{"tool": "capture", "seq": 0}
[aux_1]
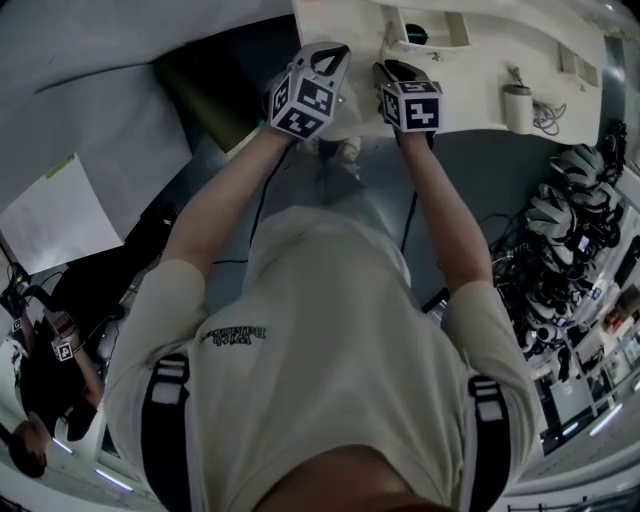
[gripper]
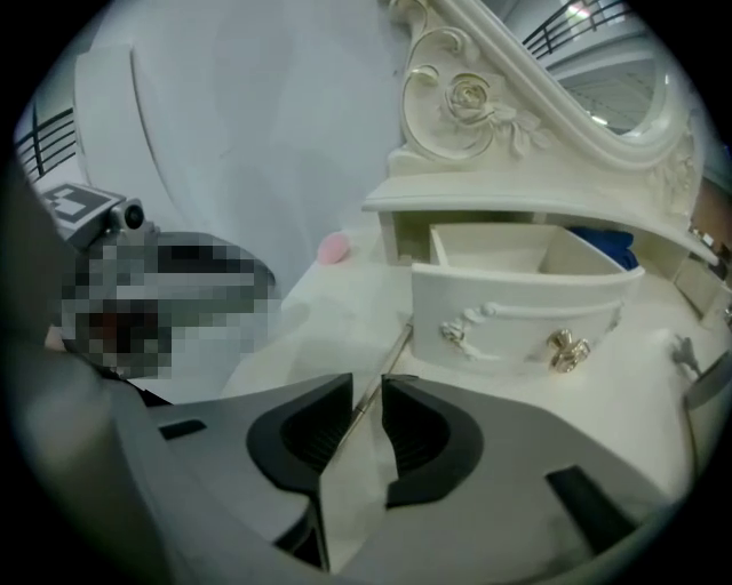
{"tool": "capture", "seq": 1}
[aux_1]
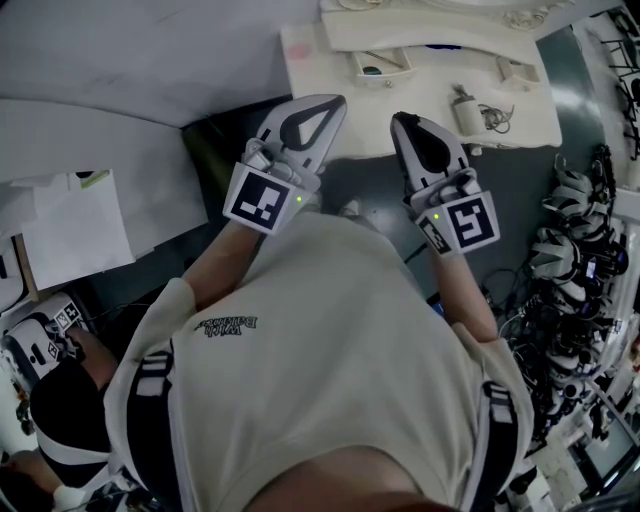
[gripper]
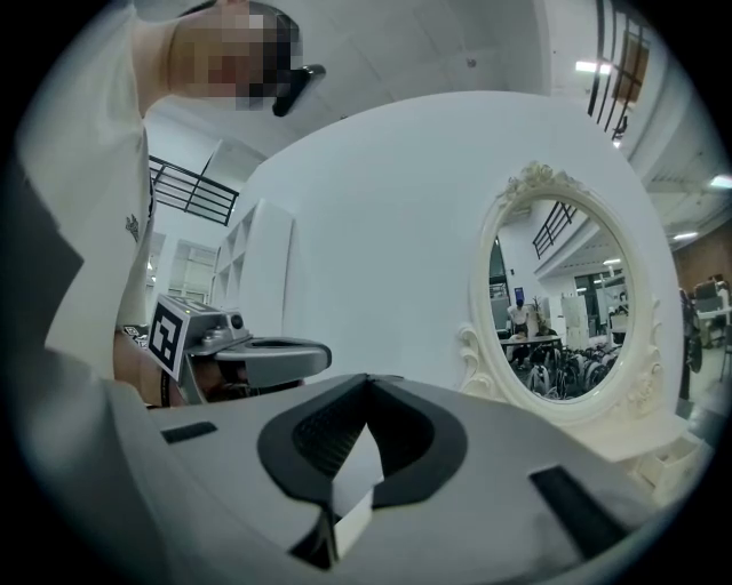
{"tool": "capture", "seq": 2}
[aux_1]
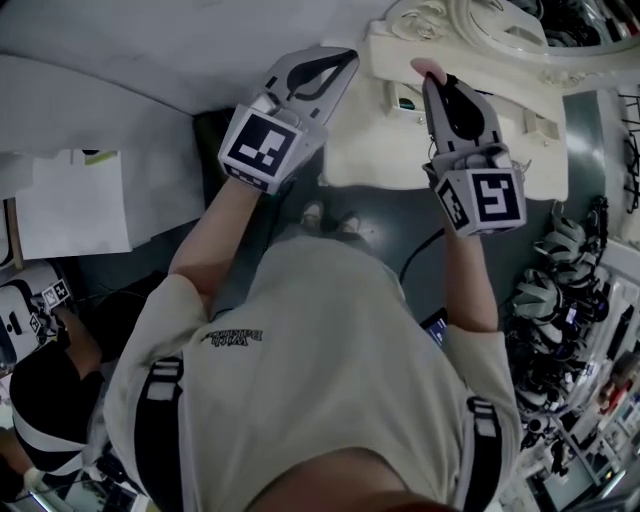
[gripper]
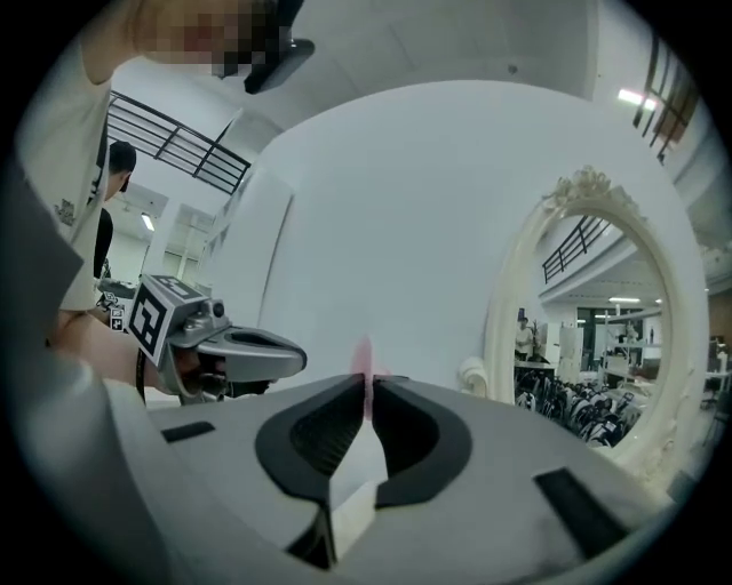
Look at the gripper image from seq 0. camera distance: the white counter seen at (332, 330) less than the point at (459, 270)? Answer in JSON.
{"value": false}
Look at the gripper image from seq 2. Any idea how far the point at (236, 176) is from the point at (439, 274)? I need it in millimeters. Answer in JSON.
{"value_mm": 4079}
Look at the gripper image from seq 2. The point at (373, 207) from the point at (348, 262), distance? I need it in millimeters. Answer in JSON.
{"value_mm": 207}
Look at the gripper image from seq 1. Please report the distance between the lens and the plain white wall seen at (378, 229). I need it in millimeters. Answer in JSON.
{"value_mm": 672}
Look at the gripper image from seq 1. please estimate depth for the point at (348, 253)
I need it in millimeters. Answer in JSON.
{"value_mm": 738}
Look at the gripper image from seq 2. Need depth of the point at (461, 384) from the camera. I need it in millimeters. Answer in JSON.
{"value_mm": 315}
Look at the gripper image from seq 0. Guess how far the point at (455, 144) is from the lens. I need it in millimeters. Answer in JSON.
{"value_mm": 172}
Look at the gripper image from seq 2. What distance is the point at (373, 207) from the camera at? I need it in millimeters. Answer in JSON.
{"value_mm": 554}
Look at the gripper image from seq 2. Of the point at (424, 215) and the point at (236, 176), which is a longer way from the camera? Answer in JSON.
{"value": "point at (236, 176)"}
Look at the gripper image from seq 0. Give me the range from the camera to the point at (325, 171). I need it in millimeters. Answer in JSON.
{"value_mm": 278}
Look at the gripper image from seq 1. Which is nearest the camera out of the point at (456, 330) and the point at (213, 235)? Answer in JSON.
{"value": "point at (456, 330)"}
